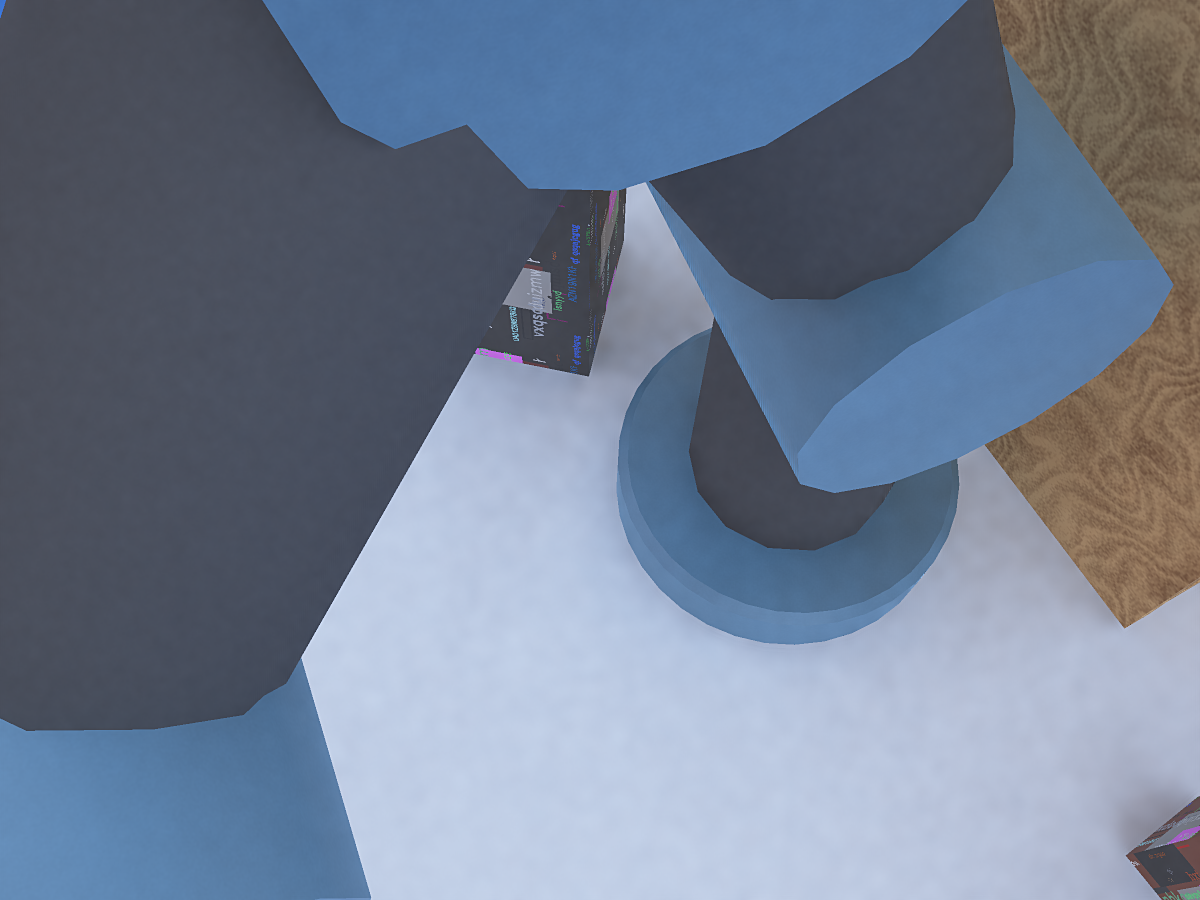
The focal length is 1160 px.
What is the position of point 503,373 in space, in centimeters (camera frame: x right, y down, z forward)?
(-4.5, -3.6, 53.9)

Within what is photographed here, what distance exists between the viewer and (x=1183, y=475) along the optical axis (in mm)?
413

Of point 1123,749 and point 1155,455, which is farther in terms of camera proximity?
point 1123,749

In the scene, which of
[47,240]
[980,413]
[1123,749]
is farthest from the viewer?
[1123,749]

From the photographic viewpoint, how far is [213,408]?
161 millimetres

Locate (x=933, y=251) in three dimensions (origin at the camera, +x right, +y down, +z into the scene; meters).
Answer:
(0.079, -0.047, 0.273)

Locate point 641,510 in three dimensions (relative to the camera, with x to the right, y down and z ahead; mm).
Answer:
(17, 25, 473)

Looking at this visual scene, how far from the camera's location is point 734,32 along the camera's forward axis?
153 mm

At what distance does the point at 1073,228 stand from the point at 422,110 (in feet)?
0.609

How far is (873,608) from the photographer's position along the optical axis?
460mm

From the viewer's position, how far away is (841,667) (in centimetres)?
48.1

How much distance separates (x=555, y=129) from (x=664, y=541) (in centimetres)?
32.3

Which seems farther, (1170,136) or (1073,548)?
(1073,548)

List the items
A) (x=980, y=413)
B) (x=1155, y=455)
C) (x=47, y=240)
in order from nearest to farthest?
(x=47, y=240), (x=980, y=413), (x=1155, y=455)

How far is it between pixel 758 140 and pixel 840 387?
11.7 centimetres

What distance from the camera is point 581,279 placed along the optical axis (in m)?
0.467

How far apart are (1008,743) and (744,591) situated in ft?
0.412

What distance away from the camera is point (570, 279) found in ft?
1.537

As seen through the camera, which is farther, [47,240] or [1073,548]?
[1073,548]

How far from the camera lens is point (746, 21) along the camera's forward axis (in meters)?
0.152

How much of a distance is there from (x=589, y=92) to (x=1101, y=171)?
0.948 feet

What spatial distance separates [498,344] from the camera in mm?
530

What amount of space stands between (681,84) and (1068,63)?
0.885ft
